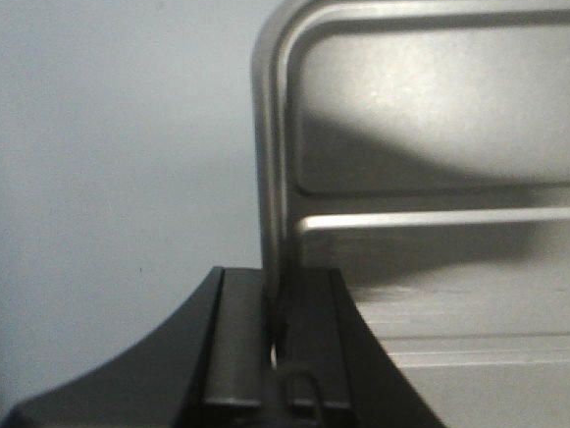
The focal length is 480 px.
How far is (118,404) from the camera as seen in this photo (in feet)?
0.21

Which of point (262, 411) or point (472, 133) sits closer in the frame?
point (262, 411)

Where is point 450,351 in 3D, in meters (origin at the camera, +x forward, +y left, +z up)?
(0.149, -0.049, -0.041)

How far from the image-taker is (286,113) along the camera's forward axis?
11.1cm

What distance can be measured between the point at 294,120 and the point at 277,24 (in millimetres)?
22

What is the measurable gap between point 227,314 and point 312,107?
0.05 meters

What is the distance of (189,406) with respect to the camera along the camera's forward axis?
67 mm

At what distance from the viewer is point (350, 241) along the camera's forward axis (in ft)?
0.41

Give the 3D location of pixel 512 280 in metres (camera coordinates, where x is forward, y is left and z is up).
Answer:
(0.135, -0.061, -0.018)

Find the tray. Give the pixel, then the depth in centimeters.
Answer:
(434, 133), 11.9 centimeters

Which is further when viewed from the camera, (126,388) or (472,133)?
(472,133)

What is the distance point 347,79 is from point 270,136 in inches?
0.89

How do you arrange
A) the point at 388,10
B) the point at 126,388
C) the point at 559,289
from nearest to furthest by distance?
1. the point at 126,388
2. the point at 388,10
3. the point at 559,289

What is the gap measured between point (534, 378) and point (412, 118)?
0.308 ft

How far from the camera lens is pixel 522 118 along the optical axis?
120 mm

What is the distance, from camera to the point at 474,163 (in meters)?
0.12

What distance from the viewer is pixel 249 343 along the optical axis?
0.09m

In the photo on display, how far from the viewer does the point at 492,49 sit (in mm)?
112
